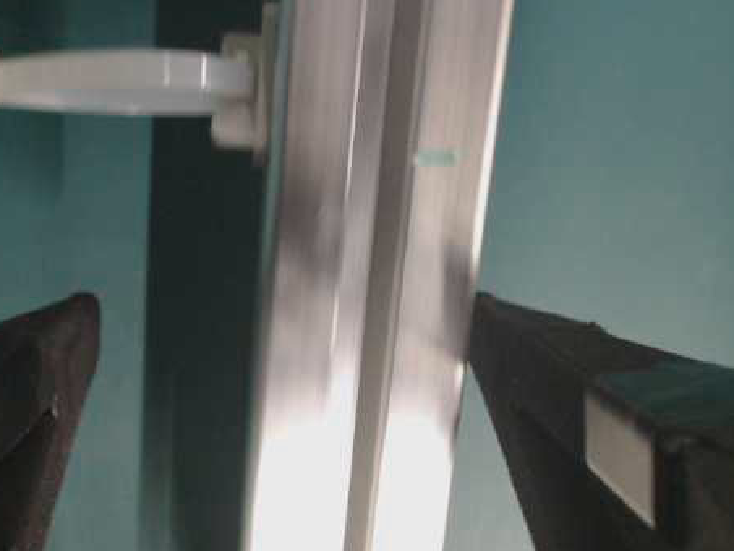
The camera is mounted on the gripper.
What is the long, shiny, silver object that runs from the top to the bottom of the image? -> It is a metal frame or rail with a groove along its length.
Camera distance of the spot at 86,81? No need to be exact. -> 13 cm.
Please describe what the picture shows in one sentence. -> The picture shows a shiny metal frame running from top to bottom between two dark gripper fingers, with a white protruding part at the upper left and teal surfaces on either side.
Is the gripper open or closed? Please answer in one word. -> Open
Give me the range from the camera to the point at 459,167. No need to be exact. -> 14 cm.
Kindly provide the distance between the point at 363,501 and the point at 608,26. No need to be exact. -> 10 cm.
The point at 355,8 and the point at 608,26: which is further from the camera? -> The point at 608,26.
